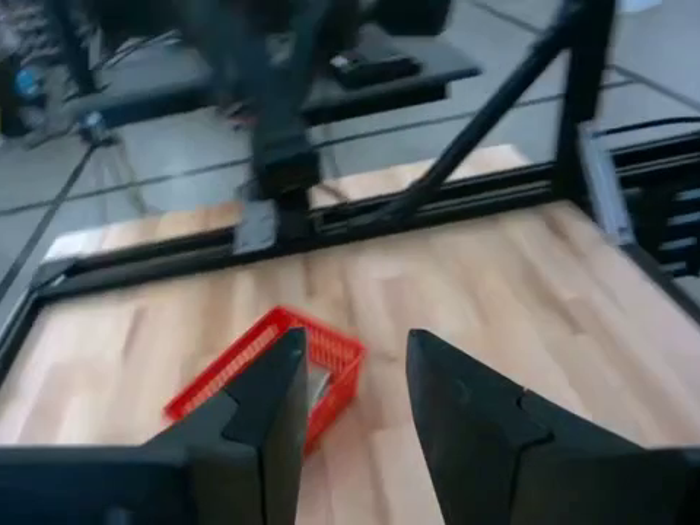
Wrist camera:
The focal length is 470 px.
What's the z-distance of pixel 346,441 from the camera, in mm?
408 millimeters.
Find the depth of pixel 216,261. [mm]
620 millimeters.
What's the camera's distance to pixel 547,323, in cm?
48.4 centimeters.
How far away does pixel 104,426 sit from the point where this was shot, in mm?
449 millimeters.
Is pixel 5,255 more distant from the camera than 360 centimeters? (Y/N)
N.
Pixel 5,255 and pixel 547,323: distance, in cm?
303.8 centimeters.
